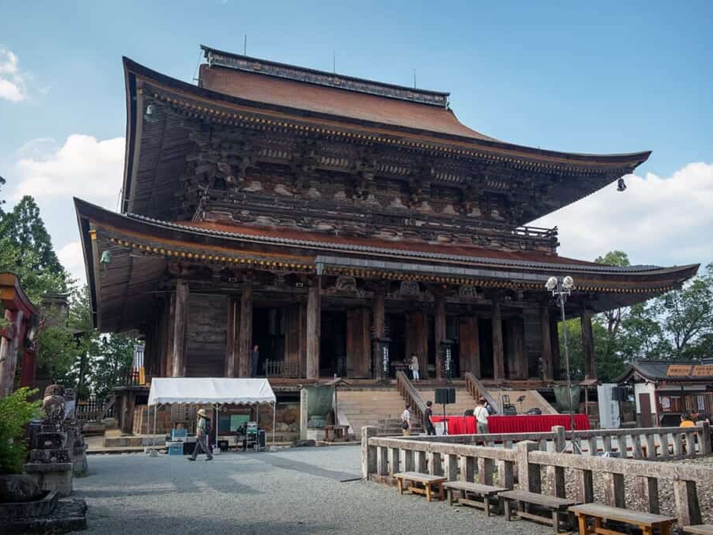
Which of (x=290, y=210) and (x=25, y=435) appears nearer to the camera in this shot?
(x=25, y=435)

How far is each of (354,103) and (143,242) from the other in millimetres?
16055

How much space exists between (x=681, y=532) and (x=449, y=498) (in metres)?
3.25

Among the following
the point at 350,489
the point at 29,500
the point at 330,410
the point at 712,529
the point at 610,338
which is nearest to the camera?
the point at 712,529

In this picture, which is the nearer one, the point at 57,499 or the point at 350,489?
the point at 57,499

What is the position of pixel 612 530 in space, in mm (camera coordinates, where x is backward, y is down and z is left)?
(-6267, 2811, -2733)

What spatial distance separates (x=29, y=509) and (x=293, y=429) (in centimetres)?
1255

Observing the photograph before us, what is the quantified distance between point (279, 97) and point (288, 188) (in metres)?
5.60

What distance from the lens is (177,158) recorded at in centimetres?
2320

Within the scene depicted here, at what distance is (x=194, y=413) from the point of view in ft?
60.8

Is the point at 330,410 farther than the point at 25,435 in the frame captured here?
Yes

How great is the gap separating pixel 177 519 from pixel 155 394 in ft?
28.0

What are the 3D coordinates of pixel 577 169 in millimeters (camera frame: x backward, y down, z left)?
(-25678, -4305, -9673)

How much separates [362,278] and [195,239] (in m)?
6.99

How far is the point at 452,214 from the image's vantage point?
26.4 metres

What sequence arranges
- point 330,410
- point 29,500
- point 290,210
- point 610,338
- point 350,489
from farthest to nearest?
point 610,338
point 290,210
point 330,410
point 350,489
point 29,500

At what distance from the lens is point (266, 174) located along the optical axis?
23.6 meters

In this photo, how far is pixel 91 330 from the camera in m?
41.2

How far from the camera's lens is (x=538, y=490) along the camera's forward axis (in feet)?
25.2

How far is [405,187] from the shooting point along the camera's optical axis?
25796 millimetres

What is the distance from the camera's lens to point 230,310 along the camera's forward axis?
2186cm

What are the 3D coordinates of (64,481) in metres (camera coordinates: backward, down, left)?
(-9.12, 3.24, 4.43)

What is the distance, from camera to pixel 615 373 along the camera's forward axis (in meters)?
41.7
